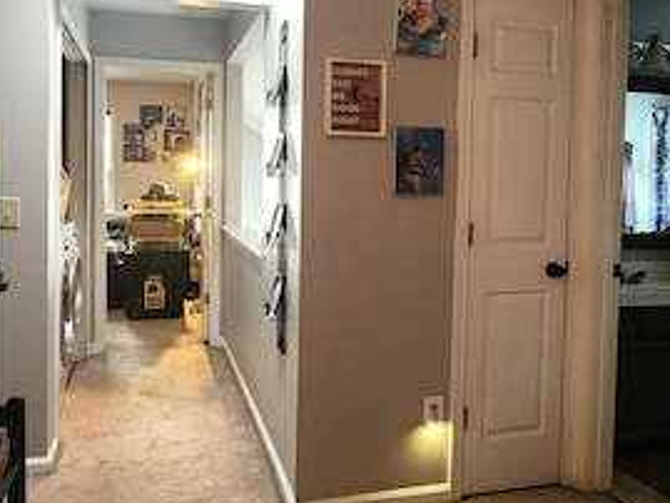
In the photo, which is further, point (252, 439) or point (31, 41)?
point (252, 439)

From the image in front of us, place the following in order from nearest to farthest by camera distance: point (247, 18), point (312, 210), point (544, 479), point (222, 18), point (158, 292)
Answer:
point (312, 210)
point (544, 479)
point (247, 18)
point (222, 18)
point (158, 292)

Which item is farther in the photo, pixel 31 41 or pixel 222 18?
pixel 222 18

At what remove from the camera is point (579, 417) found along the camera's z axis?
260 cm

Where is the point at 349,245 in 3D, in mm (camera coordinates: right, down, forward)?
(57, -39, 2266)

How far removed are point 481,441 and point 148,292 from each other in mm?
3473

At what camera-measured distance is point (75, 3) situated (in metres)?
3.21

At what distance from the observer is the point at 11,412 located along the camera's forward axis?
1.08m

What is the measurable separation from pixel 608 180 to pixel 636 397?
107 centimetres

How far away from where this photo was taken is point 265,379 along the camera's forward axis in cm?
297

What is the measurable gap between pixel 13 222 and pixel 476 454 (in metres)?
2.17

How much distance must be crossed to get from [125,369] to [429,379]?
2348 mm

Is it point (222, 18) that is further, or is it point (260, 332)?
point (222, 18)

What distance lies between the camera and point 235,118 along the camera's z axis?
165 inches

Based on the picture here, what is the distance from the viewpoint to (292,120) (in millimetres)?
2307

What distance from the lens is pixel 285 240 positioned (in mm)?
2491

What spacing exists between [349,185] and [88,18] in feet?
8.08

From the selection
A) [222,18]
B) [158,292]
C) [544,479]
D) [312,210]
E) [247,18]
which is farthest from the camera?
[158,292]

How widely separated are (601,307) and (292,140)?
146cm

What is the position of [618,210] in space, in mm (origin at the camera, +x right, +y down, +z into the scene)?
(1195, -189, 2488)

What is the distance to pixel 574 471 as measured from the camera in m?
2.63

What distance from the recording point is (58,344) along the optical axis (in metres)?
2.85

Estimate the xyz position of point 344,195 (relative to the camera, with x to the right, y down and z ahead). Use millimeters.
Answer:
(38, -227, 2238)
